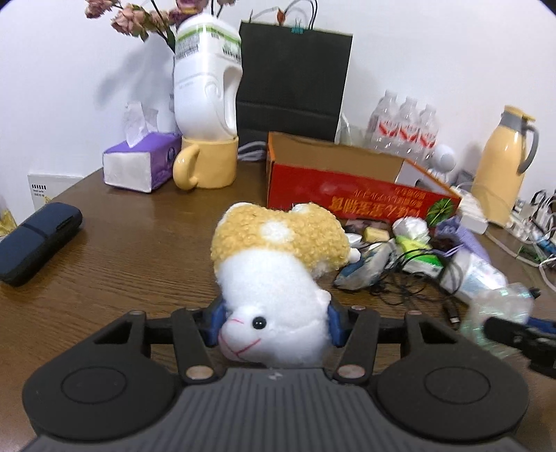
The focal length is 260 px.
How much further away from here is the point at (479, 166) than the point at (63, 261)? Round it. -> 31cm
Which is further off, the point at (288, 322) or the point at (344, 14)? -> the point at (344, 14)
Could you figure out which of the point at (181, 264) and the point at (402, 84) is farther away? -> the point at (402, 84)
camera to the point at (442, 85) distance pls
Round it. -> 53cm
If you stretched a string from the point at (181, 264) straight to the point at (63, 261), how long would it be? Round it. -> 14cm
